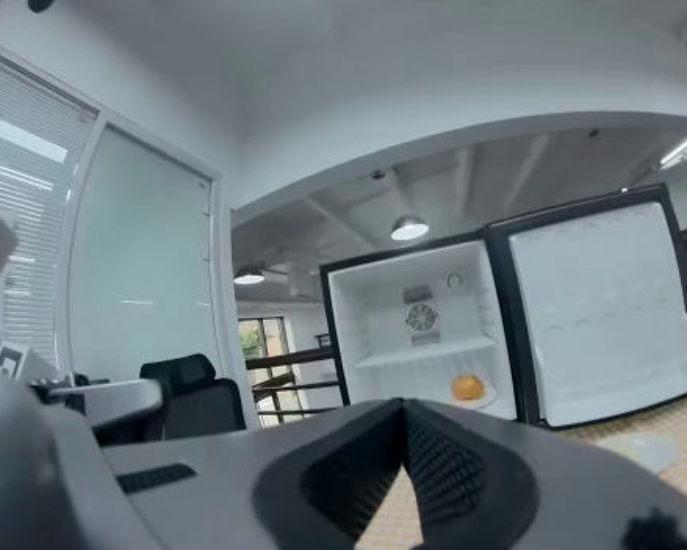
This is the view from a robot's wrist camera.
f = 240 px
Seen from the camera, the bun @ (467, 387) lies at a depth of 0.522 m.
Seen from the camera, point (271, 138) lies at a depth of 1.978 m.
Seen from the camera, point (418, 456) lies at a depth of 0.081 m.
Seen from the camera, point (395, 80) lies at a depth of 1.536 m.
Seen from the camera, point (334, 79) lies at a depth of 1.789 m.
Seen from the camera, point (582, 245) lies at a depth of 0.300 m.
